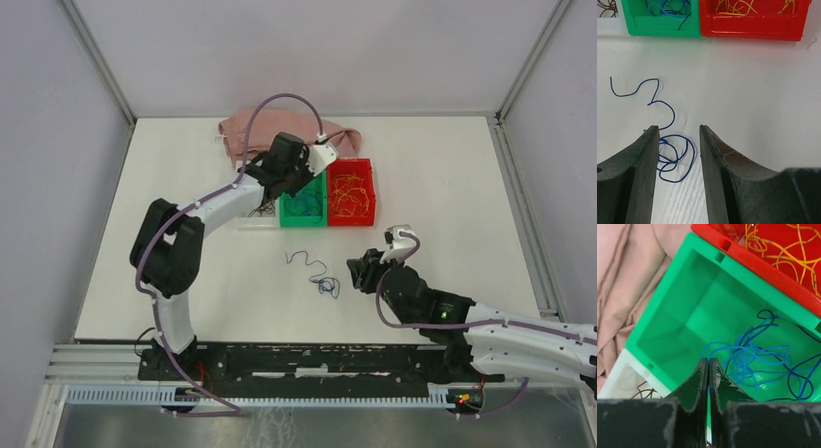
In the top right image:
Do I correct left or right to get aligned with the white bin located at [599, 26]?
Left
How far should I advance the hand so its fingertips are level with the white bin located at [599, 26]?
24.8 cm
